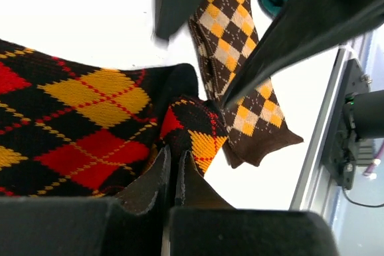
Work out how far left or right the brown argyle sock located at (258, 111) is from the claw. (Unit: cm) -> Right: 6.8cm.
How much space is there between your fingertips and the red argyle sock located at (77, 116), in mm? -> 59mm.
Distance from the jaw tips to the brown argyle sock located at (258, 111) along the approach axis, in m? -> 0.077m.
